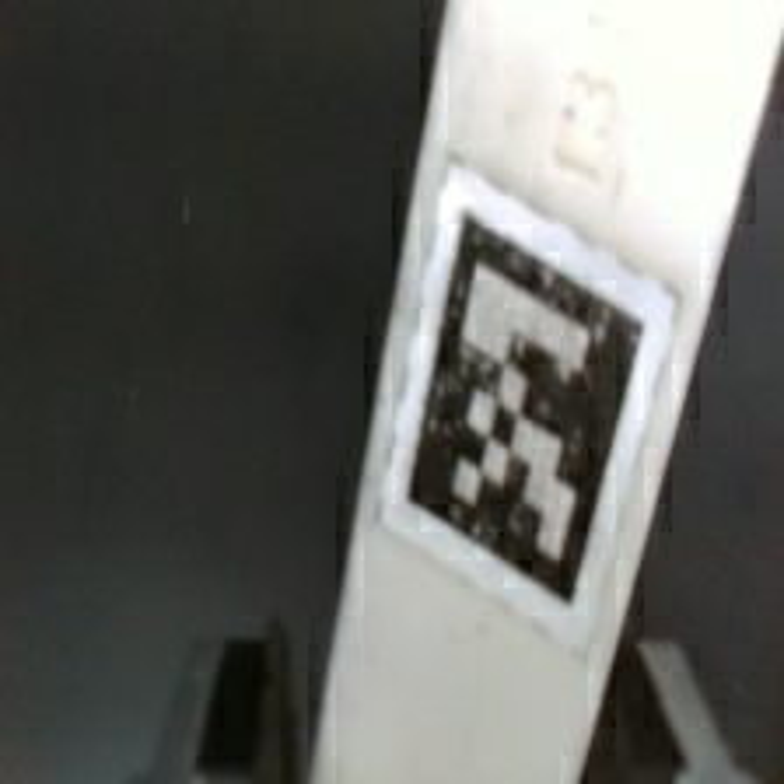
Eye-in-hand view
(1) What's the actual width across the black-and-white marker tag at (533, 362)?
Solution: 0.025 meters
